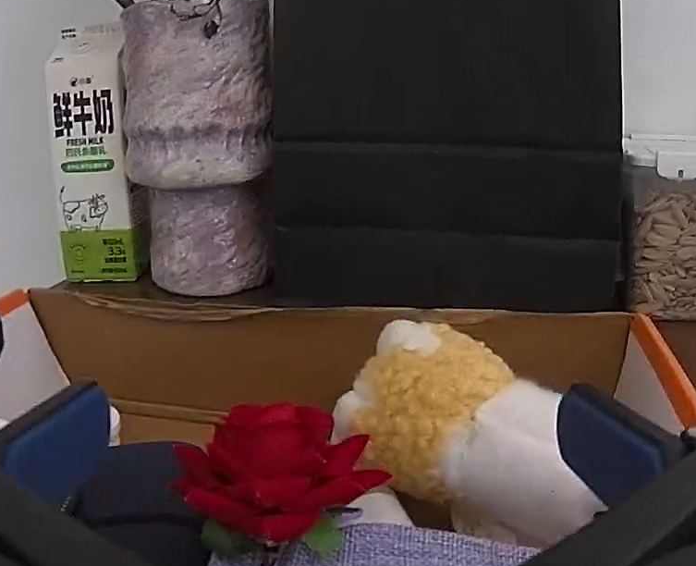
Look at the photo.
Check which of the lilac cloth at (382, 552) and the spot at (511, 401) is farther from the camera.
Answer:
The spot at (511, 401)
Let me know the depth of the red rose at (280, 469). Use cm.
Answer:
18.9 centimeters
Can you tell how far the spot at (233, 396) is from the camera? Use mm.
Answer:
358 millimeters
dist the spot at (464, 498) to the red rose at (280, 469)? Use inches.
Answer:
2.6 inches
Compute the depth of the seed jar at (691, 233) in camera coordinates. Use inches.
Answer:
17.6 inches
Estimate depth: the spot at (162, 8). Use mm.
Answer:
479 millimeters
